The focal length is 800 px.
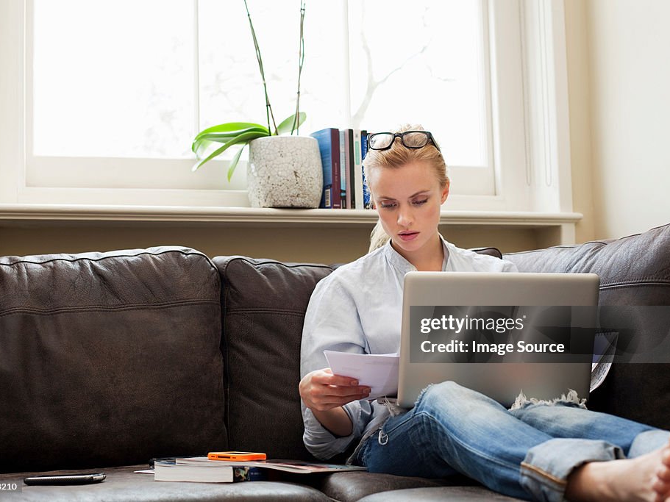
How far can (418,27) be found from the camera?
2664 millimetres

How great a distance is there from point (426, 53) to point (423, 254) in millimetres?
1104

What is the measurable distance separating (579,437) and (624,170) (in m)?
1.41

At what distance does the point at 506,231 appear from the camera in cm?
259

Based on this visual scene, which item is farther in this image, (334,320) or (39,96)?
(39,96)

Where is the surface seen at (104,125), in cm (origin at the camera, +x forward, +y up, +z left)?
(234, 37, 68)

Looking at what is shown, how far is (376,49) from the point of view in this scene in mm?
2609

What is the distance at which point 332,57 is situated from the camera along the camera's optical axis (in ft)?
8.42

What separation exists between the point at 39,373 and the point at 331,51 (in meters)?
1.41

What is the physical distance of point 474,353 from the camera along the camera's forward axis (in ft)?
4.46

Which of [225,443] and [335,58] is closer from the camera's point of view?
[225,443]

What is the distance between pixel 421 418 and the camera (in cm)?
134

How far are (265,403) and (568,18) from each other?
1.64 m

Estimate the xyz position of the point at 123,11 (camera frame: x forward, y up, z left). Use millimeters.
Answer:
(2388, 718, 634)

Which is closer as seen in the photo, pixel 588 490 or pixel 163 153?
pixel 588 490

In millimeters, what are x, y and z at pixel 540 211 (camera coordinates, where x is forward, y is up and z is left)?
(2597, 129, -671)

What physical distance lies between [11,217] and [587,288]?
1426mm

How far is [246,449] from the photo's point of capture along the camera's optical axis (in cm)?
176

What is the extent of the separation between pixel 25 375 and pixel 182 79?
1106 mm

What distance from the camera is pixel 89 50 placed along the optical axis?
2355 millimetres

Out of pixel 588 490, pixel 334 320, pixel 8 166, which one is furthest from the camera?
pixel 8 166

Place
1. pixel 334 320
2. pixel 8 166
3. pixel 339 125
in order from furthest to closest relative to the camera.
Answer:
1. pixel 339 125
2. pixel 8 166
3. pixel 334 320

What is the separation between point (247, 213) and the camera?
2180mm
